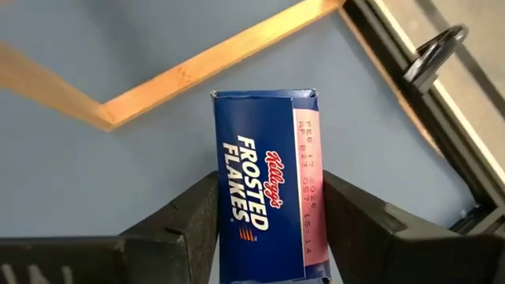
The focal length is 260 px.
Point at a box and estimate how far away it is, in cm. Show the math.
Position in the image: (267, 207)
Opposite edges: (220, 187), (322, 182)
Apparent size = sqrt((322 - 220)^2 + (187 - 182)^2) = 102 px
True size: about 3.7 cm
Depth = focal length * true size / apparent size = 260 * 3.7 / 102 = 9.4 cm
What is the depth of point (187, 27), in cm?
23.9
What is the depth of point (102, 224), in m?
0.204
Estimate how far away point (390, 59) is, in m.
0.246
